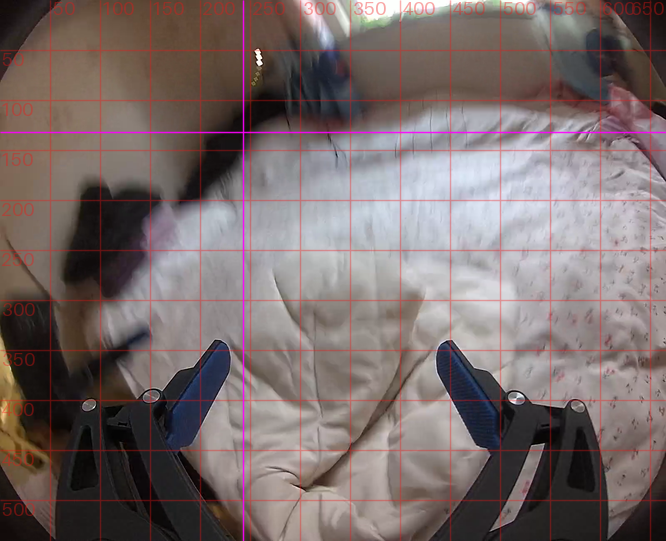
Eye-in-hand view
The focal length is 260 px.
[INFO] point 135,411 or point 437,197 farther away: point 437,197
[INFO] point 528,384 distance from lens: 17.5 cm
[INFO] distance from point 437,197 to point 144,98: 125.4 cm
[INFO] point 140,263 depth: 58.0 cm
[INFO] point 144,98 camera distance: 72.4 cm
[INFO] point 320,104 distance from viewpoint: 93.9 cm
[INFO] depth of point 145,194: 60.2 cm
